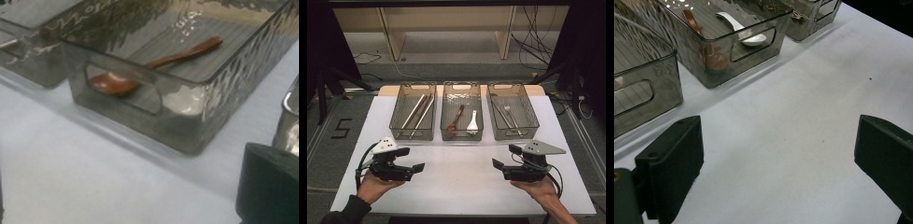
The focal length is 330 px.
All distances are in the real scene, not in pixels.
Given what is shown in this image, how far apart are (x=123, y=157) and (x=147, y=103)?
3.00 inches

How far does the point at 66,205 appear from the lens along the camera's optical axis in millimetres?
247

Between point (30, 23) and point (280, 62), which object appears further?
point (30, 23)

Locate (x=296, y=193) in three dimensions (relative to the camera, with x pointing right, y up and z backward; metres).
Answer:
(0.032, -0.018, -0.077)

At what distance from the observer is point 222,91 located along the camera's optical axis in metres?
0.268

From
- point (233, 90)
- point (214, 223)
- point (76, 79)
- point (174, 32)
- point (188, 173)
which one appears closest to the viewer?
point (214, 223)

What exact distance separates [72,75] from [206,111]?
139 mm

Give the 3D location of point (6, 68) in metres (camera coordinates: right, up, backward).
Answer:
(-0.183, 0.058, -0.398)

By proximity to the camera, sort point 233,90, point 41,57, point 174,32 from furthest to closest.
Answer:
point 174,32, point 41,57, point 233,90

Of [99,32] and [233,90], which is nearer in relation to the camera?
[233,90]

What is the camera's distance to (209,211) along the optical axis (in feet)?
0.803

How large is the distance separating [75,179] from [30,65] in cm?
16.3

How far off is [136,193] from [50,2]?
37.6 cm

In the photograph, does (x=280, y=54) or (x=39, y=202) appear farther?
(x=280, y=54)

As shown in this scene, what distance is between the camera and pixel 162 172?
0.274 m

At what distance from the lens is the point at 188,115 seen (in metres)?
0.258

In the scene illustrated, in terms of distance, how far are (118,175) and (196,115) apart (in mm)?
80

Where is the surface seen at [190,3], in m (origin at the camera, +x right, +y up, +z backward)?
(0.055, 0.153, -0.492)

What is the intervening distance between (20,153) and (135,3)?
0.219 meters

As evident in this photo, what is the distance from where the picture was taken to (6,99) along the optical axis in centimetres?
35.7

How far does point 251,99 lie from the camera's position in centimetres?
34.4

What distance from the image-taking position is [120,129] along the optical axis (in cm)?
31.5

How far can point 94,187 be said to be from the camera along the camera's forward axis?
0.261 metres
